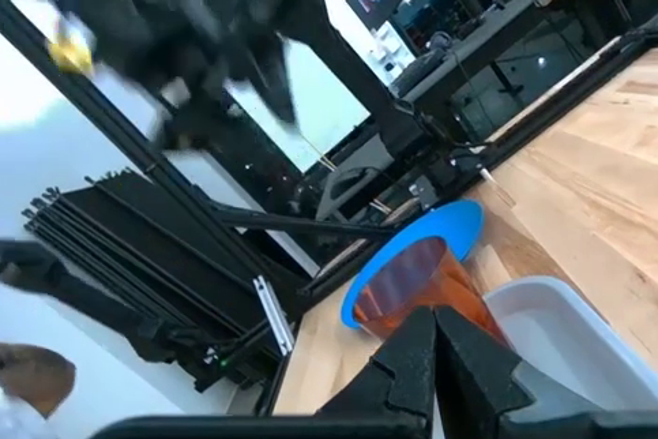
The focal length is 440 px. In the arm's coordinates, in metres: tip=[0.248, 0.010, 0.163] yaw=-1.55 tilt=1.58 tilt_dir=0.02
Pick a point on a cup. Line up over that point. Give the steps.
Cup: at (418, 295)
Where the gripper would land: below the picture
Gap right in the picture: about -0.042 m
Gap up in the picture: about 0.167 m
Picture right, in the arm's axes = (cos(yaw), sin(yaw)) = (cos(-1.55), sin(-1.55)) = (0.021, -1.000)
Picture up, in the arm's axes = (-sin(yaw), cos(yaw)) = (1.000, 0.021)
Move = gap right * picture right + gap up * picture up = -0.042 * (0.021, -1.000) + 0.167 * (1.000, 0.021) = (0.166, 0.046) m
Target = tip + move = (0.248, 0.010) + (0.166, 0.046) = (0.414, 0.056) m
Distance to move = sqrt(0.166^2 + 0.046^2) = 0.172 m
Lined up to begin with (within 0.02 m)? 0.172 >= 0.02, so no
